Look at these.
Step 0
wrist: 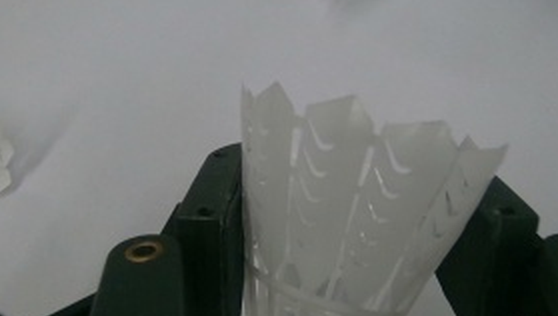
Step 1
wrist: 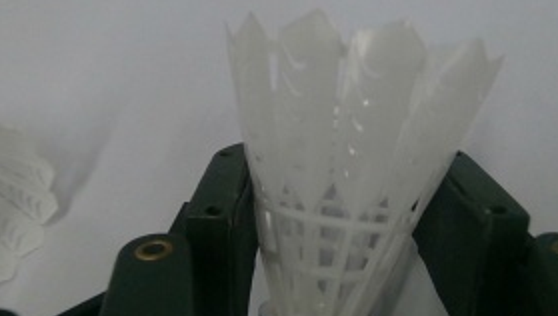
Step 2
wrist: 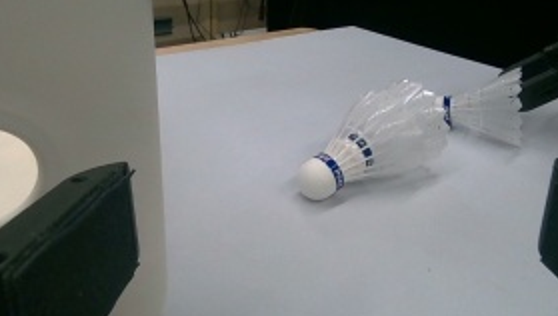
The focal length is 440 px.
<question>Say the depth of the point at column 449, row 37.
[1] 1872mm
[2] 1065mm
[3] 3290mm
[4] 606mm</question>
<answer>2</answer>
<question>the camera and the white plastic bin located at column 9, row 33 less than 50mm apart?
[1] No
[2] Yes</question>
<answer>1</answer>
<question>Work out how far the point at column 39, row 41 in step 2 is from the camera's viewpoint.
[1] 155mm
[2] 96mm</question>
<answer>2</answer>
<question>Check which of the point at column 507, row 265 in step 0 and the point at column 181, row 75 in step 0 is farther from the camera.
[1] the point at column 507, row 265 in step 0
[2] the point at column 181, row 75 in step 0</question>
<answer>2</answer>
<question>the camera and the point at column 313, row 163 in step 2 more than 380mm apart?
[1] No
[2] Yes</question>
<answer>1</answer>
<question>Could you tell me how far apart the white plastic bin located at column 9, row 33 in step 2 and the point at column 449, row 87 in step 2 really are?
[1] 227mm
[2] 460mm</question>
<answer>2</answer>
